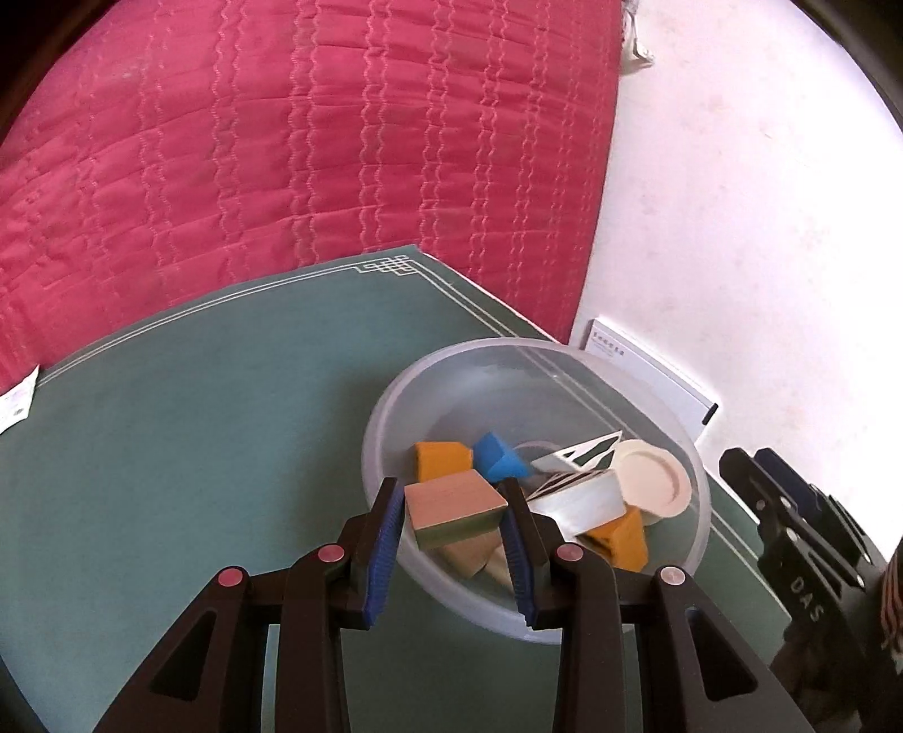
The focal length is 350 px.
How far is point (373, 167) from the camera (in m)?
0.404
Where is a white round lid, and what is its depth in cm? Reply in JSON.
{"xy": [655, 480], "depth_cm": 19.7}
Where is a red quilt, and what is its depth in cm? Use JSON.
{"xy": [283, 141], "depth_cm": 31.0}
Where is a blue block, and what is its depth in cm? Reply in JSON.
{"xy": [497, 457], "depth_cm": 20.2}
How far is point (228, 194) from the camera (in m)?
0.314
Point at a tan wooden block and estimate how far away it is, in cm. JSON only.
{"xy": [455, 508], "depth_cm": 11.2}
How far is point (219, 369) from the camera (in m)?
0.266
